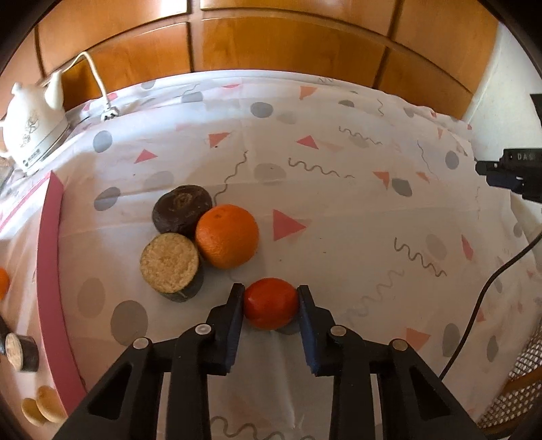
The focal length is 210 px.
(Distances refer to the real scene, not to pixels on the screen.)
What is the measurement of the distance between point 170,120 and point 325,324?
273mm

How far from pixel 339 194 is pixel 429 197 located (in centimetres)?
13.2

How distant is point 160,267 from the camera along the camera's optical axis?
0.102 meters

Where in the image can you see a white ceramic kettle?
[30,125]

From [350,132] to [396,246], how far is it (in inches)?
7.02

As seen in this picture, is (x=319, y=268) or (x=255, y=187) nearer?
(x=319, y=268)

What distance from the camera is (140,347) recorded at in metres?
0.061

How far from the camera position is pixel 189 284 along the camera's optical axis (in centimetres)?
10.3

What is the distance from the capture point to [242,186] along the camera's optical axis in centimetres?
17.3

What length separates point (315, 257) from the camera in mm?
143

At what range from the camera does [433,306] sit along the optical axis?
126 mm

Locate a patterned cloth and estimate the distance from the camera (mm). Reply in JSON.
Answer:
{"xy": [339, 210], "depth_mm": 169}

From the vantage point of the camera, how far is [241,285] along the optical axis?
114 millimetres

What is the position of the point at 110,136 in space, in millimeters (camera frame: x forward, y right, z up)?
(188, -207, 129)

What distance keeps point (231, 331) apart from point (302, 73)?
42.9cm

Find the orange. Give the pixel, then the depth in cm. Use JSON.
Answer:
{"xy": [227, 236], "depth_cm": 11.3}

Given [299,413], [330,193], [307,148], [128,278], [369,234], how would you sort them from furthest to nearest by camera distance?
[307,148], [330,193], [369,234], [128,278], [299,413]

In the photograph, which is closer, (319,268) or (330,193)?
(319,268)

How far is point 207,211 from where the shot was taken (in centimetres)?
13.4

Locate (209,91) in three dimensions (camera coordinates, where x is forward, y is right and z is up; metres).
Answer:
(0.223, -0.081, 0.196)
